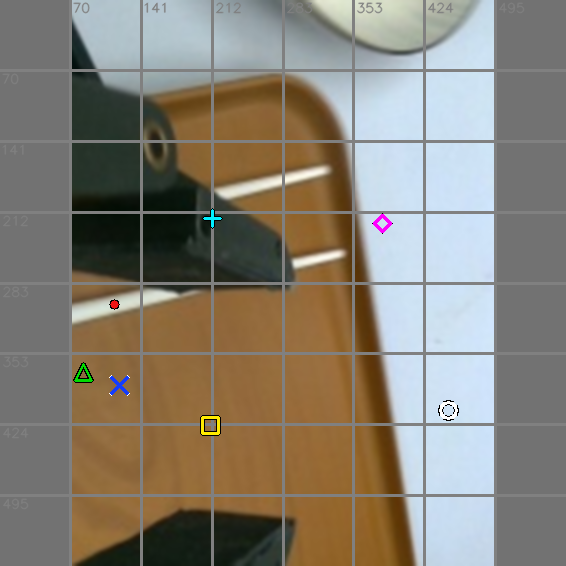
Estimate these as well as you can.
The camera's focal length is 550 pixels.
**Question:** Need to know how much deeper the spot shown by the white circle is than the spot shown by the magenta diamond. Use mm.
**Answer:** By about 57 millimeters.

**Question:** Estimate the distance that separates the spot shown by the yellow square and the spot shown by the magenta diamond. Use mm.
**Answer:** Close to 130 millimeters.

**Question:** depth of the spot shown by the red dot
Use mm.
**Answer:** Roughly 180 millimeters.

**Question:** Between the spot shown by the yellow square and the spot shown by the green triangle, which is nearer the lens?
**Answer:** Pretty sure it's the spot shown by the green triangle.

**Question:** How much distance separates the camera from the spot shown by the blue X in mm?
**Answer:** 184 millimeters from the camera.

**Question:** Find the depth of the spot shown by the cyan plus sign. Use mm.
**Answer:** 77 millimeters.

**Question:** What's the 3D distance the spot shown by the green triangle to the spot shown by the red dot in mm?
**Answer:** 24 millimeters

